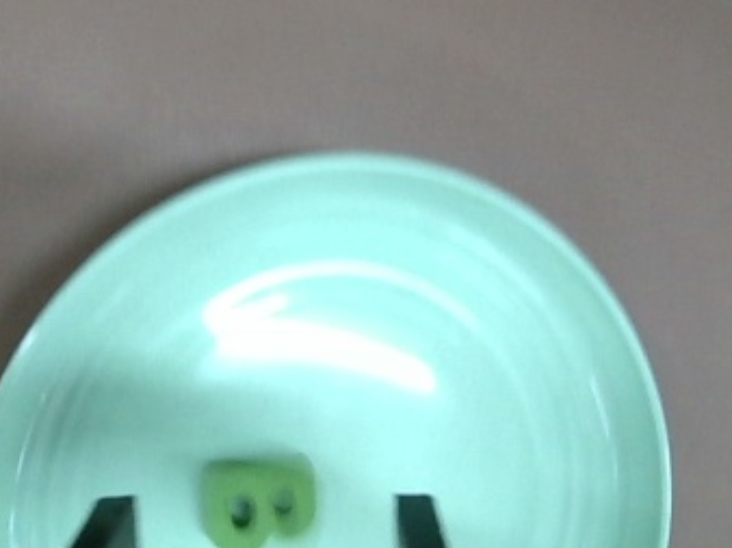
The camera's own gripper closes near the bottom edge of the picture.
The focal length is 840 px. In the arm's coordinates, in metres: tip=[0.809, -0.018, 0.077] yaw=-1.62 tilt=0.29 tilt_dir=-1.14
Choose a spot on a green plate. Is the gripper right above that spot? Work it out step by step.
Green plate: at (360, 323)
Where the gripper would land: (217, 456)
Gap right in the picture: about 0.041 m
Gap up in the picture: about 0.034 m
Picture right, in the arm's axes = (cos(yaw), sin(yaw)) = (cos(-1.62), sin(-1.62)) = (-0.049, -0.999)
Picture up, in the arm's axes = (-sin(yaw), cos(yaw)) = (0.999, -0.049)
Move = gap right * picture right + gap up * picture up = 0.041 * (-0.049, -0.999) + 0.034 * (0.999, -0.049) = (0.032, -0.043) m
New position = tip + move = (0.809, -0.018) + (0.032, -0.043) = (0.841, -0.061) m
Distance to move = sqrt(0.032^2 + (-0.043)^2) = 0.054 m
Lined up (within 0.02 m)? 0.054 >= 0.02, so no
